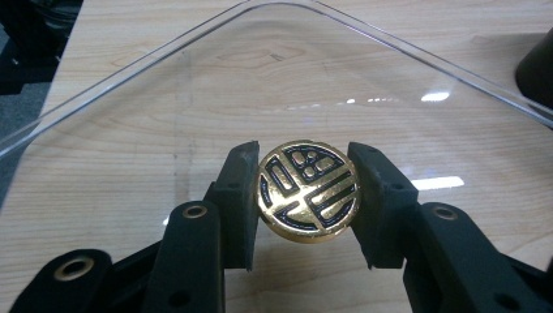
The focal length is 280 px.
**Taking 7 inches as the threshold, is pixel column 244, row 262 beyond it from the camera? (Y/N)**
N

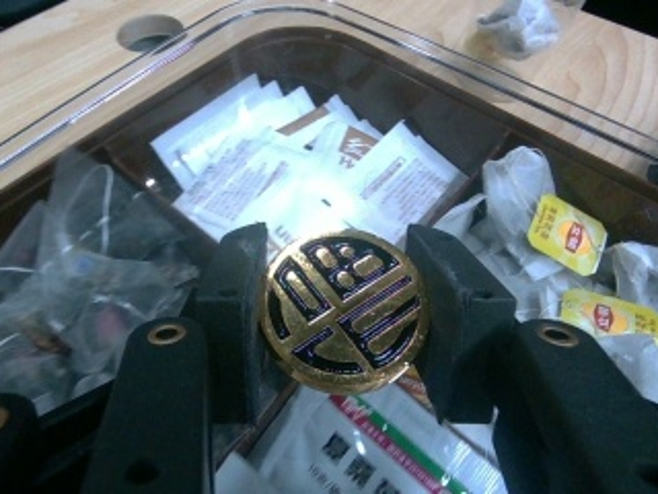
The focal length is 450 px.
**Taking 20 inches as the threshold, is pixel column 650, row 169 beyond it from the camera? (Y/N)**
N

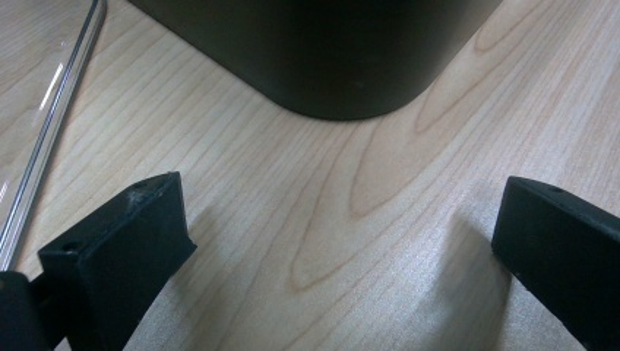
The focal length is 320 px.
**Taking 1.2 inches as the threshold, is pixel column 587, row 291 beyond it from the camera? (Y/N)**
Y

